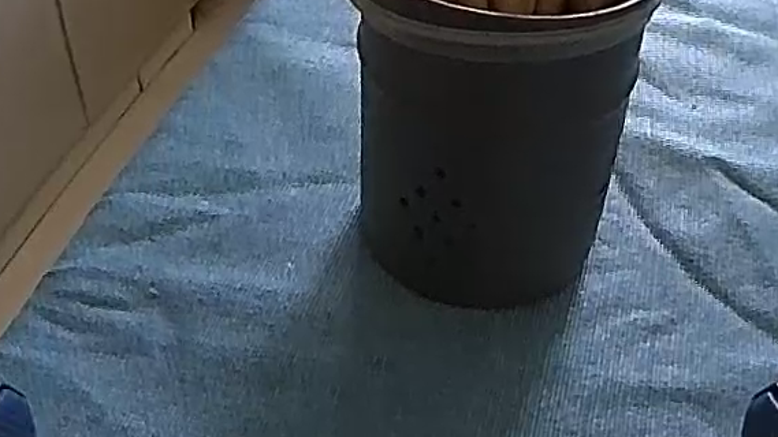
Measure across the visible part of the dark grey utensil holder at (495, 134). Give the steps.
Physical span ≈ 7.0 cm
Opposite edges: (359, 115), (624, 119)
Span in the image = √((624 − 359)² + (119 − 115)²) = 265 px
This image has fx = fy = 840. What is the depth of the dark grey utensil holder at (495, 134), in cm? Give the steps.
Depth = focal length × physical span ÷ span in the image = 840 × 7.0 ÷ 265 = 22.2 cm
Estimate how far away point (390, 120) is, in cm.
21.7
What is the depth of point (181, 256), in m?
0.256
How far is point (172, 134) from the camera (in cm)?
29.9
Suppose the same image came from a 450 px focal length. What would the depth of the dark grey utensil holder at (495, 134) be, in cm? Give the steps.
Depth = focal length × physical span ÷ span in the image = 450 × 7.0 ÷ 265 = 11.9 cm
